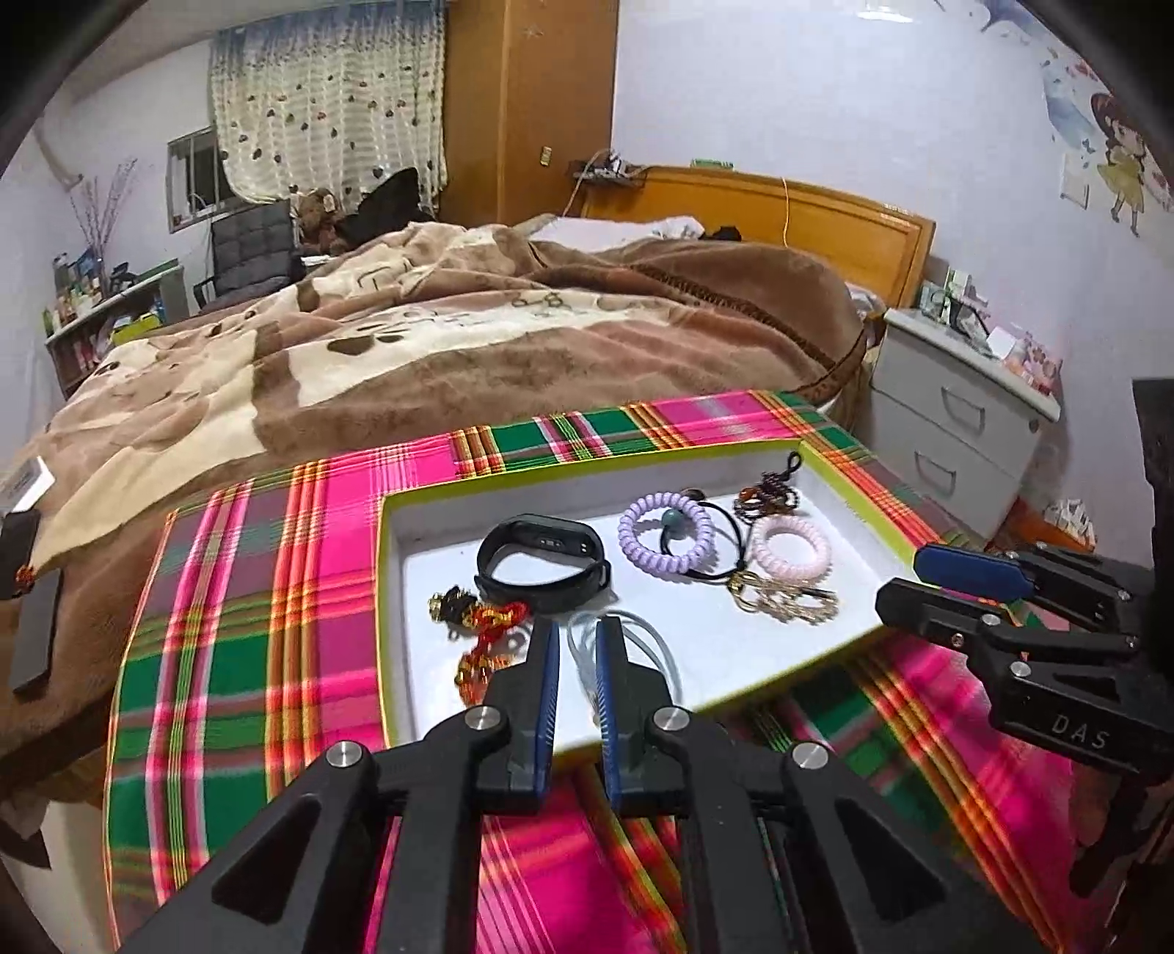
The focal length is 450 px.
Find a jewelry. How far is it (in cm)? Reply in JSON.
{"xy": [650, 561], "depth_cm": 23.2}
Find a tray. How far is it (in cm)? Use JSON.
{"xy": [731, 654], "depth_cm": 19.8}
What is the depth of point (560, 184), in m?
1.583
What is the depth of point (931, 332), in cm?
60.4
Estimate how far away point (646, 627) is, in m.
0.209
